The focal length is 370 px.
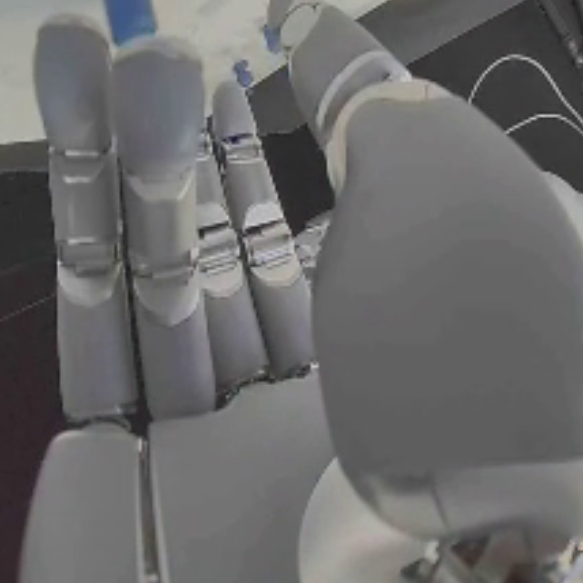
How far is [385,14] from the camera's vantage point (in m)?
0.327

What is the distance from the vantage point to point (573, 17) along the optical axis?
1.689 feet

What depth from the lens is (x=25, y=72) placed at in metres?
0.157

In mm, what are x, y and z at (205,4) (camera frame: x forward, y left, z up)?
(182, 54, 129)

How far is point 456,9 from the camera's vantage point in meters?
0.413

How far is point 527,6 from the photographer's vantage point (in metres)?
0.532

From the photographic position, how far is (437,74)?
0.645m

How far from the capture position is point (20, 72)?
0.154 metres

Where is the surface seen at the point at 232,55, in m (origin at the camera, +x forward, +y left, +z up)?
(0.268, 0.051, 0.149)

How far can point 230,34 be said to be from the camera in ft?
0.755

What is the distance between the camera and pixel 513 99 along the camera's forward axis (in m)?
0.599
